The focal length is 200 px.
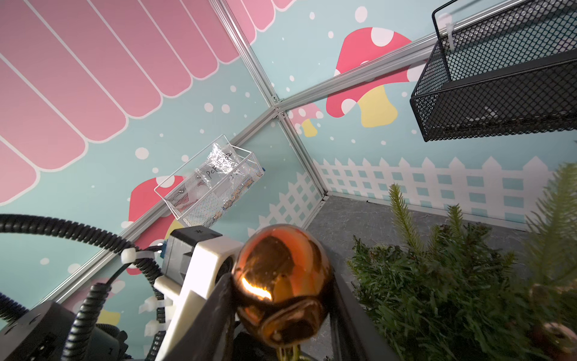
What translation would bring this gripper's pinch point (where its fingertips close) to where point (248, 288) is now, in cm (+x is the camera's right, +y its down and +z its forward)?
(-1.4, -1.0, -1.8)

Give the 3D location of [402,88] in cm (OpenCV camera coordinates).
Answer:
(27.7, -18.8, 47.0)

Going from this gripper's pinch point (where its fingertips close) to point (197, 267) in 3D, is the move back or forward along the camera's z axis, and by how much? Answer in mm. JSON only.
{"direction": "forward", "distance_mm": 41}

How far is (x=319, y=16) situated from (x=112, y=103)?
1.873 feet

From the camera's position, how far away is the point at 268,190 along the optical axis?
2.678 feet

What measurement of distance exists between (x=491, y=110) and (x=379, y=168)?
0.421m

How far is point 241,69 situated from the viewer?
729mm

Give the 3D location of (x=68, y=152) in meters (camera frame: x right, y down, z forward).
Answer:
(-0.519, -0.050, 0.483)

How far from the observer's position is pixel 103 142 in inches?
20.44

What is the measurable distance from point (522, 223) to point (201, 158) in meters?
0.835

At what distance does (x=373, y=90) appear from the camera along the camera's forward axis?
52.2cm

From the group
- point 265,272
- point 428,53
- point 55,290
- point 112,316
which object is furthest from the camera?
point 112,316

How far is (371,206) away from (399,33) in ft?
1.677

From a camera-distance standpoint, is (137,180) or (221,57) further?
(221,57)

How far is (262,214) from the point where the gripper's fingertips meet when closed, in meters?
0.722

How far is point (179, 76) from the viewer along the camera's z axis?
0.615 m

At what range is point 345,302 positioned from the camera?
7.6cm

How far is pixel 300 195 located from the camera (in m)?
0.923

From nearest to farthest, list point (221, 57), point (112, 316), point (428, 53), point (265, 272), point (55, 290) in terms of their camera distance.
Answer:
point (265, 272) < point (428, 53) < point (55, 290) < point (112, 316) < point (221, 57)

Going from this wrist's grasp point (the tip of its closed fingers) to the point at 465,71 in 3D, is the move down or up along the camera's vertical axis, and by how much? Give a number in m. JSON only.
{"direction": "up", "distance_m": 0.220}

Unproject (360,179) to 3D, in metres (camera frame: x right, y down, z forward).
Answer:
(0.287, 0.012, 0.756)

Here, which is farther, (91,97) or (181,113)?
(181,113)

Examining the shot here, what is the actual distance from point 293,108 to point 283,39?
0.726 ft

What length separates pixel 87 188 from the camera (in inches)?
19.93

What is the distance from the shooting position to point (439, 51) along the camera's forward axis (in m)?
0.343

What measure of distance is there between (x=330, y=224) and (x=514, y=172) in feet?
1.650
